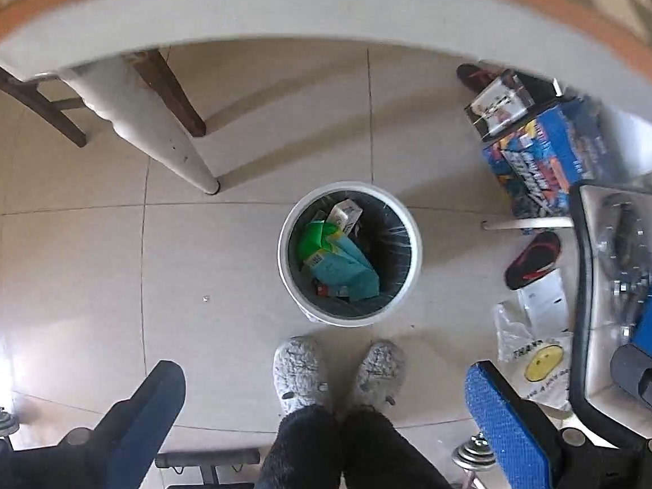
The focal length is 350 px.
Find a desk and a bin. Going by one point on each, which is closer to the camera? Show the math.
Desk: at (321, 0), depth ≈ 14.9 cm
Bin: at (288, 268), depth ≈ 58.2 cm
Depths: 14.9 < 58.2
Closer: desk
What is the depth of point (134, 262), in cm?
82.1
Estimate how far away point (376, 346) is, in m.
0.83
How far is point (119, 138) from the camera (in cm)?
82.3
